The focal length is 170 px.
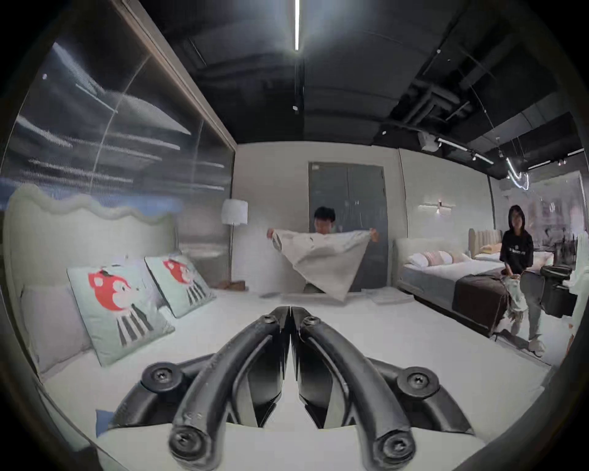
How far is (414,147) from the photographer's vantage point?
2.945 metres

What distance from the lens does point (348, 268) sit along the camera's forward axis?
110.3 centimetres

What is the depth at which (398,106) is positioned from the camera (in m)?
2.546

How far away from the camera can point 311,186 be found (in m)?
2.949

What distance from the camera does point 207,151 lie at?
2.045 m

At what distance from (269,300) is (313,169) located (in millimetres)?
2473

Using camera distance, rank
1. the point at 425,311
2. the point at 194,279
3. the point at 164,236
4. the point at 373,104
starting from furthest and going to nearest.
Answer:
the point at 373,104 → the point at 164,236 → the point at 194,279 → the point at 425,311

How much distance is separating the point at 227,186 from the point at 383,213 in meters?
2.812

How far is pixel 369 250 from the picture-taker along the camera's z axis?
9.498 ft

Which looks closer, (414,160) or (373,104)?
(373,104)

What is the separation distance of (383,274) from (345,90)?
299.4cm

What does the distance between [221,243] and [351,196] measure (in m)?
2.321

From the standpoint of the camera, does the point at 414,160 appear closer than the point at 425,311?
No

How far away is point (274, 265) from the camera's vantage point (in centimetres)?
288.0

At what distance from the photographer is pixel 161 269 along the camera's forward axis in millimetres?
828

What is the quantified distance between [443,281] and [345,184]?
219.3cm

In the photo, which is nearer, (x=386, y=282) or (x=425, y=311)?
(x=425, y=311)

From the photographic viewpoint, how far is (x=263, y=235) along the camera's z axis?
9.544ft

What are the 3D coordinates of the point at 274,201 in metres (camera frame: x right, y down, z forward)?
(-0.349, -0.573, 2.940)

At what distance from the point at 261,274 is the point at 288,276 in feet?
1.536

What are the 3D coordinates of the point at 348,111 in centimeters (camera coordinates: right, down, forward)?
(77.5, -182.1, 206.3)

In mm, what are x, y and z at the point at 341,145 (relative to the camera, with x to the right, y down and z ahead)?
(880, -1698, 2957)

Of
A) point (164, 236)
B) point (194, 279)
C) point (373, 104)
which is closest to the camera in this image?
point (194, 279)
